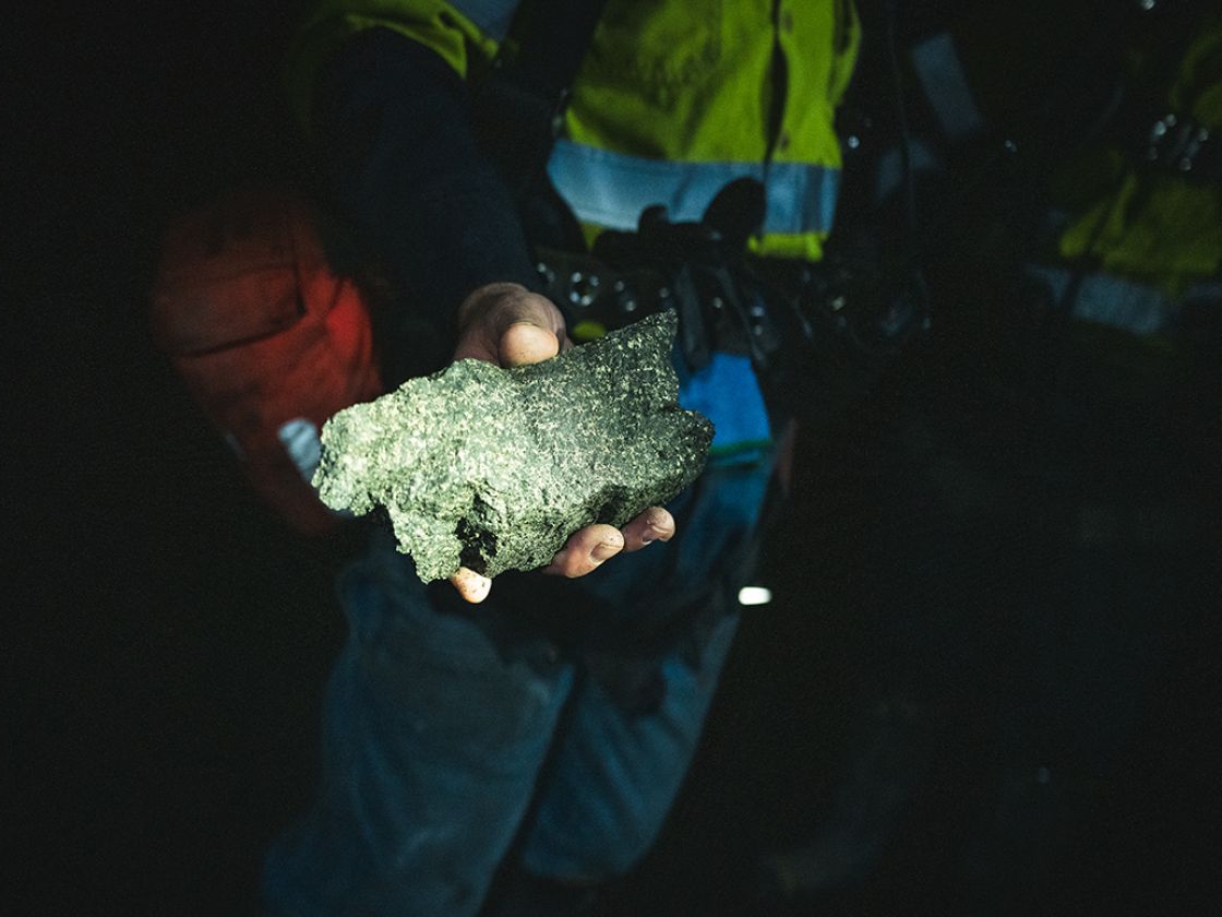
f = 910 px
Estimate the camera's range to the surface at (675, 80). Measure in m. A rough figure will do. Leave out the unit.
0.51
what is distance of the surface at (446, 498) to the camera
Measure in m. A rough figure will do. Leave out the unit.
0.36
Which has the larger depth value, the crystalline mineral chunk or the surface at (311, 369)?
surface at (311, 369)
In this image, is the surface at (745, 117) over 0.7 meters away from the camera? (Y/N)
N
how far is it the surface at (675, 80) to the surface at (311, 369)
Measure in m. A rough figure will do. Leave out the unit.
0.26
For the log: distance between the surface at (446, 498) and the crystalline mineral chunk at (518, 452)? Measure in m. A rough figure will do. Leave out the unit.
0.03
